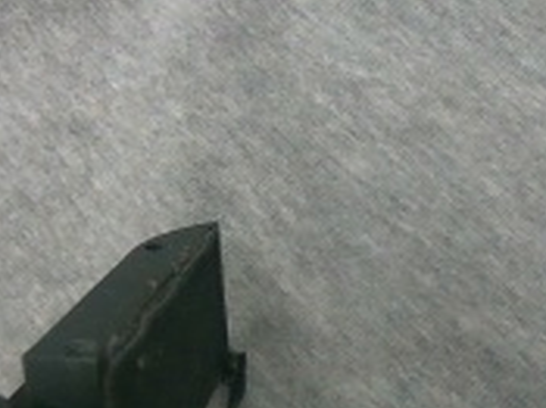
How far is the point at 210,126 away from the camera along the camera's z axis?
0.417 feet

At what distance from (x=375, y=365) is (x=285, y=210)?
31 millimetres

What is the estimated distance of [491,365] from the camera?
0.317 feet

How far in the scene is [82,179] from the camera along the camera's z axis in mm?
126

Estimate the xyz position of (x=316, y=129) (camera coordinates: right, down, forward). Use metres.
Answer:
(0.008, -0.013, 0.123)

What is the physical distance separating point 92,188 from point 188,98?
24 millimetres

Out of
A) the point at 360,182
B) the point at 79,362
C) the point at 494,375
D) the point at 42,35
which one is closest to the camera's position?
the point at 79,362

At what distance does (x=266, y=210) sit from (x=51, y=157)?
0.04 meters

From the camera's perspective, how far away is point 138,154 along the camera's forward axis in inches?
5.00

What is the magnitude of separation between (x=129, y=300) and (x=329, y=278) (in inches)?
1.69

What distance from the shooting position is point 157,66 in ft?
0.45

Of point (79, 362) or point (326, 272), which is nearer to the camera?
point (79, 362)

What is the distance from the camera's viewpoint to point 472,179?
0.11 m

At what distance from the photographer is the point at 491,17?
130 mm

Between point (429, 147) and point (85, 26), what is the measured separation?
73mm

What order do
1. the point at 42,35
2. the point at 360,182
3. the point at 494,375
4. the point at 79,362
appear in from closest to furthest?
the point at 79,362 < the point at 494,375 < the point at 360,182 < the point at 42,35

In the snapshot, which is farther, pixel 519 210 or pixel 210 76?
pixel 210 76

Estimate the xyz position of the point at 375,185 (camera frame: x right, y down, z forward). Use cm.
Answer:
(1.8, -0.3, 11.6)

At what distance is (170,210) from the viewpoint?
4.73 inches

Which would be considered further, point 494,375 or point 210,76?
point 210,76

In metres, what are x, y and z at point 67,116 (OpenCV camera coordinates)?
(-0.037, -0.016, 0.134)

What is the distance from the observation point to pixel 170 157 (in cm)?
12.5

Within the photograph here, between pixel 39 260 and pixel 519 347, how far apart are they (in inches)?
3.11
